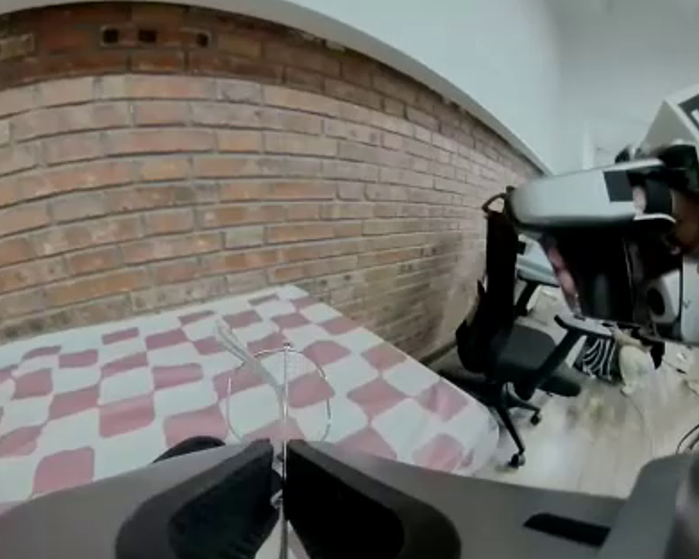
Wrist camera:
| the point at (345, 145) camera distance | 0.781 metres |
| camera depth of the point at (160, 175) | 0.458 metres |
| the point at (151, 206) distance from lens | 0.462 metres |
